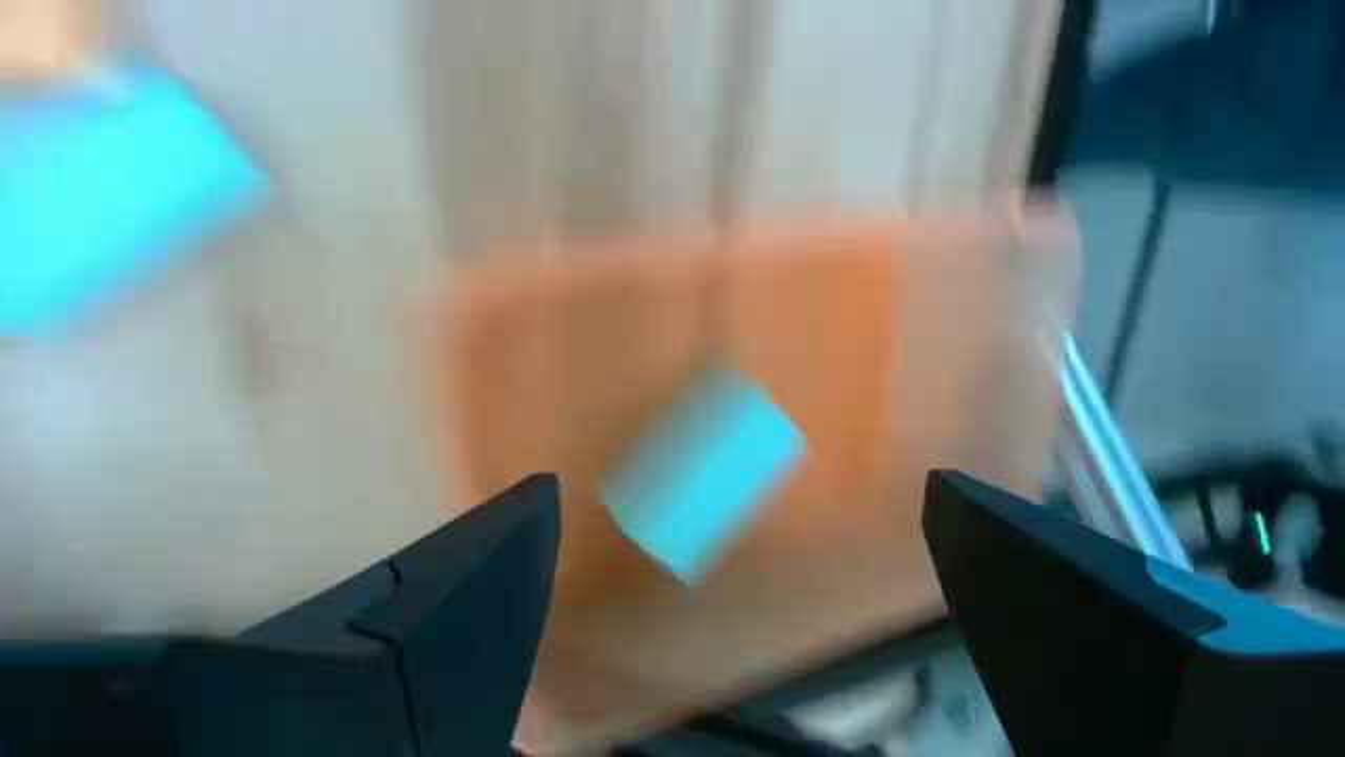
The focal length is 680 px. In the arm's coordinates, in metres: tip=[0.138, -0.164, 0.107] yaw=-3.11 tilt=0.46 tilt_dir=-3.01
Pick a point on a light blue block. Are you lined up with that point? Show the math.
Light blue block: at (707, 469)
Going straight down, the gripper lands at: (539, 343)
Gap right in the picture ≈ 0.042 m
Gap up in the picture ≈ -0.037 m
Picture right, in the arm's axes = (cos(yaw), sin(yaw)) = (cos(-3.11), sin(-3.11)) = (-1.000, -0.032)
Picture up, in the arm's axes = (-sin(yaw), cos(yaw)) = (0.032, -1.000)
Move = gap right × picture right + gap up × picture up = 0.042 × (-1.000, -0.032) + (-0.037) × (0.032, -1.000) = (-0.043, 0.036) m
New position = tip + move = (0.138, -0.164) + (-0.043, 0.036) = (0.095, -0.128) m
Length of the move = √((-0.043)² + 0.036²) = 0.056 m
Lined up (within 0.02 m)? 0.056 ≥ 0.02, so no
